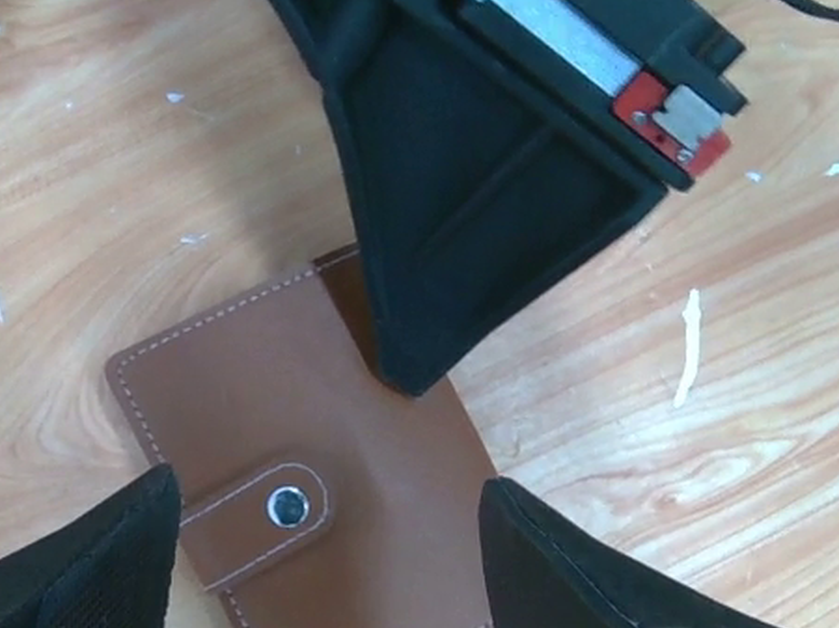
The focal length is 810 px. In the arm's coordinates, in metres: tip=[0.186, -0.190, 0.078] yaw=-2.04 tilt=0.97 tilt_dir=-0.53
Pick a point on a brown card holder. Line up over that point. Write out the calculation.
Brown card holder: pixel (332, 466)
Where the gripper would land: (314, 484)
Offset right in the image: about 0.004 m
Offset up in the image: about 0.004 m
Image right, in the arm's axes = (cos(yaw), sin(yaw)) = (cos(-2.04), sin(-2.04)) = (-0.452, -0.892)
Image up, in the arm's axes = (-sin(yaw), cos(yaw)) = (0.892, -0.452)
Move = offset right * image right + offset up * image up = 0.004 * (-0.452, -0.892) + 0.004 * (0.892, -0.452) = (0.002, -0.005) m
Target = tip + move = (0.186, -0.190) + (0.002, -0.005) = (0.188, -0.195) m
Distance to move = sqrt(0.002^2 + (-0.005)^2) = 0.005 m
Lined up already (within 0.02 m)? 0.005 < 0.02, so yes
